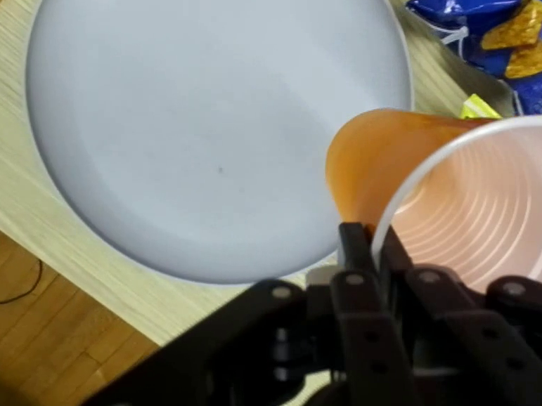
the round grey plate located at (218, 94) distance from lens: 14.1 in
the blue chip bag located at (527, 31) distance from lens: 11.4 in
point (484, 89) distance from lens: 13.6 in
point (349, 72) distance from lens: 13.6 in
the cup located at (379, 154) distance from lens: 7.1 in
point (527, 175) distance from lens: 7.7 in
